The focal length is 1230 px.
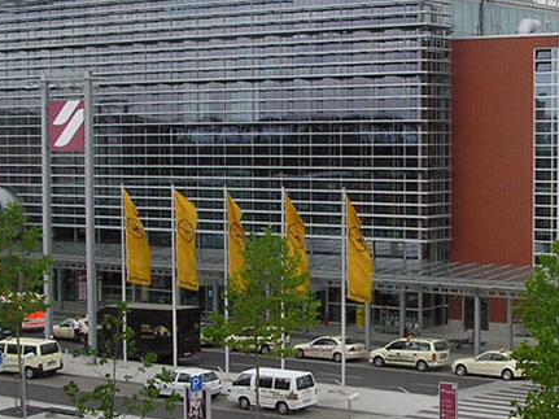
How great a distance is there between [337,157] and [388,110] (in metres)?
3.93

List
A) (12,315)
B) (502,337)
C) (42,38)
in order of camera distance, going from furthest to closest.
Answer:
(42,38) → (502,337) → (12,315)

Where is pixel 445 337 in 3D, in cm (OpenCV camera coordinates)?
(824, 639, 6059)

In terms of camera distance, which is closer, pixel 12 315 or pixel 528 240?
pixel 12 315

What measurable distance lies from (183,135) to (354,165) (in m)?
11.6

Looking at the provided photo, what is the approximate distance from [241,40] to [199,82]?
373cm

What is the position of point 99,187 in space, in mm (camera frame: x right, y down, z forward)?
(-10658, -1314, 74410)

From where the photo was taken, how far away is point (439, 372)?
52.2m

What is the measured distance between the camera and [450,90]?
6264 centimetres

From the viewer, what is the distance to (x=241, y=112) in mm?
67893

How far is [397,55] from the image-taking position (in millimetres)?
61974

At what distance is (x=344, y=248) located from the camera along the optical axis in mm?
51237

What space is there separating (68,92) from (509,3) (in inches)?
1090

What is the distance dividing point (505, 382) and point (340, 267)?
547 inches

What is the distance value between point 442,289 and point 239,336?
1599 centimetres

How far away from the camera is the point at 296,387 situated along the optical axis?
44.3 m

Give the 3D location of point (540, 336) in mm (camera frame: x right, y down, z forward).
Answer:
(5520, 2702, 25666)

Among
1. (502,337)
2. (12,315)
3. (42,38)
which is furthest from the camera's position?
(42,38)

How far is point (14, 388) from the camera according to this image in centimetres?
5094

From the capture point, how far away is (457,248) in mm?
63590

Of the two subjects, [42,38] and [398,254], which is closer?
[398,254]

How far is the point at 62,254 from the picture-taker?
231 feet
